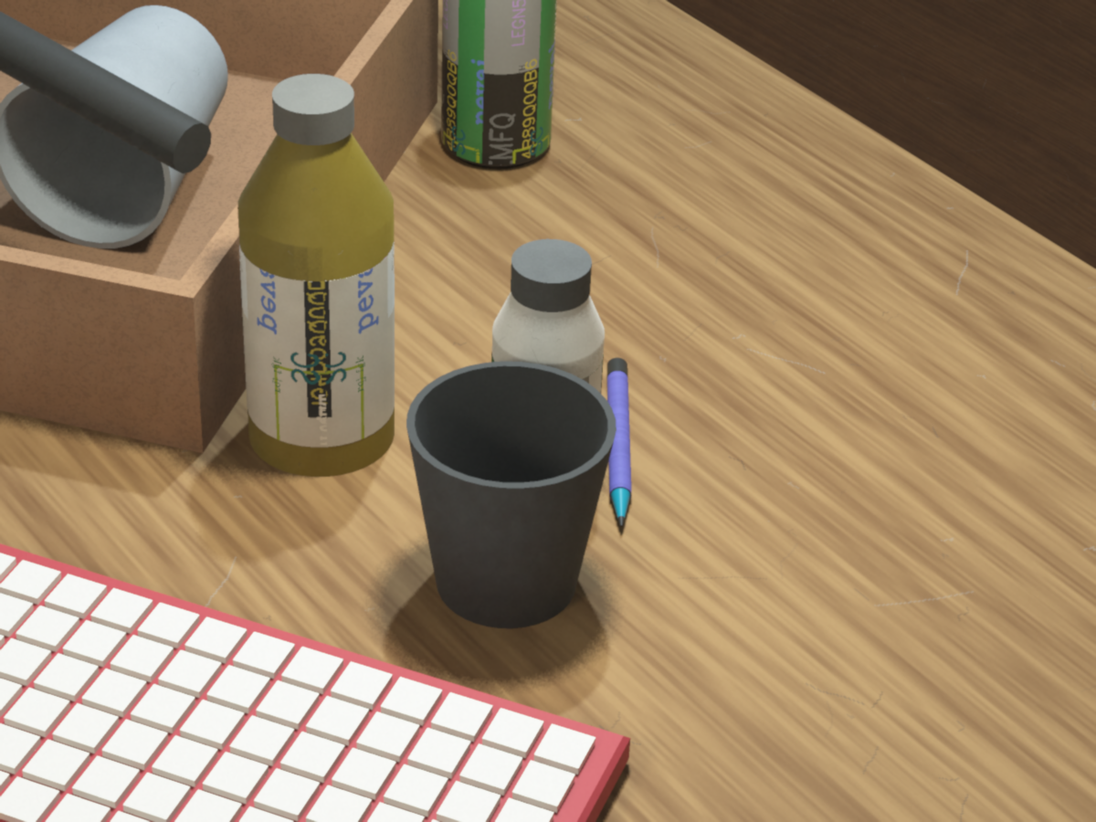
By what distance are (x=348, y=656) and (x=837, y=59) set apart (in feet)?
8.02

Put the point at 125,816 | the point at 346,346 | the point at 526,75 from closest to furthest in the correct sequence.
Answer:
1. the point at 125,816
2. the point at 346,346
3. the point at 526,75

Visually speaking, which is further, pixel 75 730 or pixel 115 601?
pixel 115 601

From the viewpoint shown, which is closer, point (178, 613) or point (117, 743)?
point (117, 743)

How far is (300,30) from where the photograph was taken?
3.877 ft

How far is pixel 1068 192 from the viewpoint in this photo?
2.94 metres

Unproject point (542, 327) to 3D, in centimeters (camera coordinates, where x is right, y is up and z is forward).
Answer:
(-0.2, 3.1, 89.4)

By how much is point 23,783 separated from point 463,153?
1.467ft

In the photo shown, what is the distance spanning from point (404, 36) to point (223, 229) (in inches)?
7.90

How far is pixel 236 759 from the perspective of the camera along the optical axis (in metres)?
0.80

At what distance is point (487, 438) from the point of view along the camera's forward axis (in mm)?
901

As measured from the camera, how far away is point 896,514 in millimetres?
947

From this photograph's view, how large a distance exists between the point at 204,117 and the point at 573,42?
0.24 metres

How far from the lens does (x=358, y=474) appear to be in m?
0.95

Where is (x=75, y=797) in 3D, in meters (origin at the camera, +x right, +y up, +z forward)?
(-0.155, -0.127, 0.786)

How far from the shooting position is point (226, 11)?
1188 millimetres

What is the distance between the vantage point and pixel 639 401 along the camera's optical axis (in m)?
1.00

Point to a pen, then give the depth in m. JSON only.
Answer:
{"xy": [622, 437], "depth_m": 0.966}
